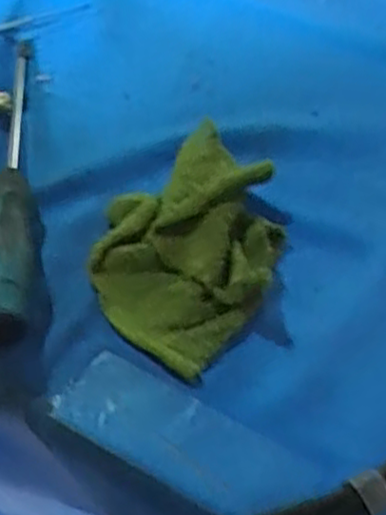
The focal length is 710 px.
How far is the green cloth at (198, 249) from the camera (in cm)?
36.7
